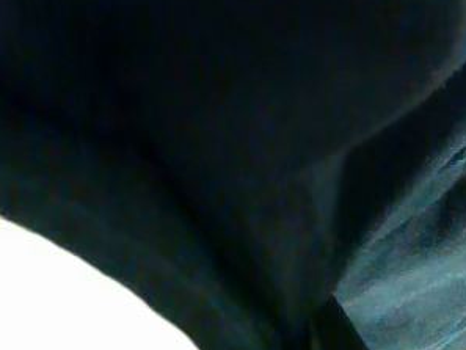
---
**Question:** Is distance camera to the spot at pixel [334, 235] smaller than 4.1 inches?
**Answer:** No.

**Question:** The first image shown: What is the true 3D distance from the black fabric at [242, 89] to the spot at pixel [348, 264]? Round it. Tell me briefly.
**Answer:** approx 2 inches

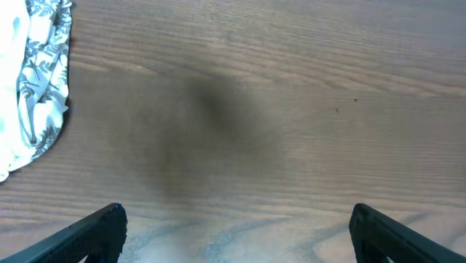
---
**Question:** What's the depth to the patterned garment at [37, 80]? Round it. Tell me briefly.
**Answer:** 10 inches from the camera.

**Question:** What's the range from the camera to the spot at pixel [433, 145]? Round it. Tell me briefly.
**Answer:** It's 14 inches away.

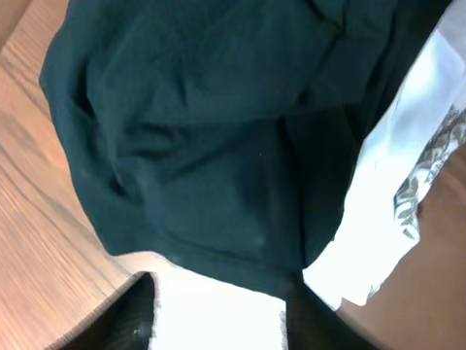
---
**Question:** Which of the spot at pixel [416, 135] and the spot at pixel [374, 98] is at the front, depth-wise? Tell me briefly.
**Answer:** The spot at pixel [374, 98] is nearer.

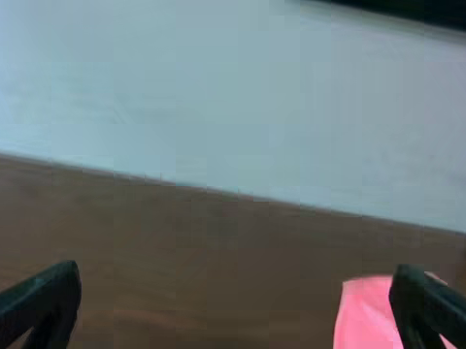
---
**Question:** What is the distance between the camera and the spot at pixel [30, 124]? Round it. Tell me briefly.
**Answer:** I'd say 24 inches.

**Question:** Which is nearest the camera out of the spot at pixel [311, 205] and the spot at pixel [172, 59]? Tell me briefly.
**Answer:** The spot at pixel [172, 59], it seems.

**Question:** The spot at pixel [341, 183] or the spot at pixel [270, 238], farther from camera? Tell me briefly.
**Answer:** The spot at pixel [341, 183] is more distant.

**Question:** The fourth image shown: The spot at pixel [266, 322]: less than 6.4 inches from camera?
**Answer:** No.

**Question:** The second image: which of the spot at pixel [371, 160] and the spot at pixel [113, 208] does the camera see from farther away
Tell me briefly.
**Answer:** Probably the spot at pixel [371, 160].

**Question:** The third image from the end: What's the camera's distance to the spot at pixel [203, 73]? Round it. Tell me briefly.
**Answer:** Maybe 13 inches.

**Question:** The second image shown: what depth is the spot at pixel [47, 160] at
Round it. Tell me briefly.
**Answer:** The spot at pixel [47, 160] sits about 10 inches away.

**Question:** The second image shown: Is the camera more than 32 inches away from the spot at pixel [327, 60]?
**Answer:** No.

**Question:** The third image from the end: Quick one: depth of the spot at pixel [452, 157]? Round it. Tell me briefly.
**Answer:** 14 inches, roughly.

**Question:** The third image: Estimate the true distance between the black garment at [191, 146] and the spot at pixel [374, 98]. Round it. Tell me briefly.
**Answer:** Just about 3 inches.

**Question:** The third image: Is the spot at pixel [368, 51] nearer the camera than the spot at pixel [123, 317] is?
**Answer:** No.

